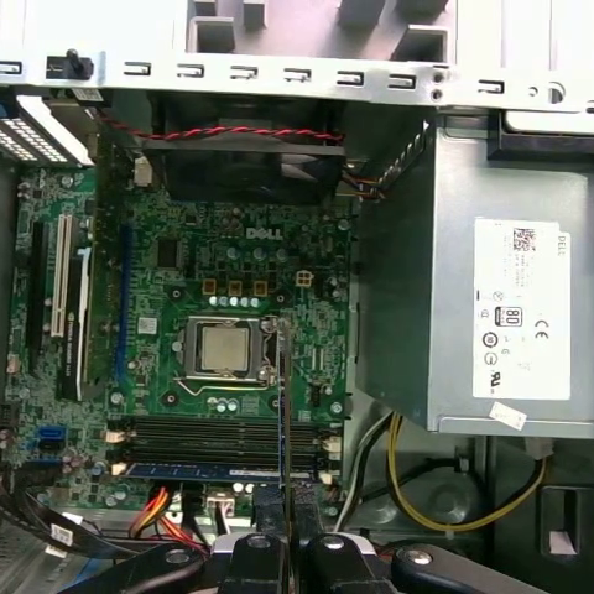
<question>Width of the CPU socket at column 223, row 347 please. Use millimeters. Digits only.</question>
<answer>57</answer>
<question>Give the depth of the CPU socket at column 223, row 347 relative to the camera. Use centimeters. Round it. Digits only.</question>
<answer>35</answer>
